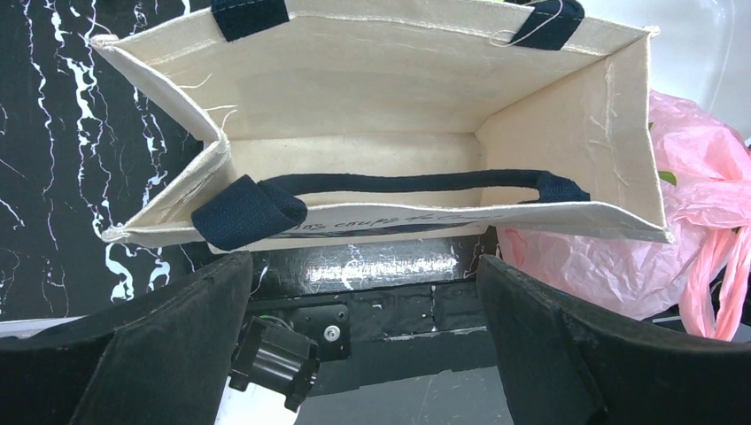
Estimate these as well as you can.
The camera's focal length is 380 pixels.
**Question:** If you push the handle @ 254,210 toward the centre of the photo, on which side of it are you, right or left?
**Answer:** Left

**Question:** If the canvas tote @ 405,119 were pushed straight toward the handle @ 254,210, which way would it move from the camera's view, right or left?
**Answer:** Left

**Question:** Suppose a cable pulls the handle @ 254,210 and the canvas tote @ 405,119 toward the lens at the same speed. Does the handle @ 254,210 arrive first?
**Answer:** Yes

**Question:** In a camera frame with z pointing forward, is the z-offset from the canvas tote @ 405,119 to the handle @ 254,210 positive or negative?
**Answer:** Negative

**Question:** Treating the picture as a map oriented with south at the top, which is further south: the canvas tote @ 405,119 or the handle @ 254,210?
**Answer:** The canvas tote

**Question:** Should a person facing the camera turn right to look at the pink bag @ 634,276?
**Answer:** No

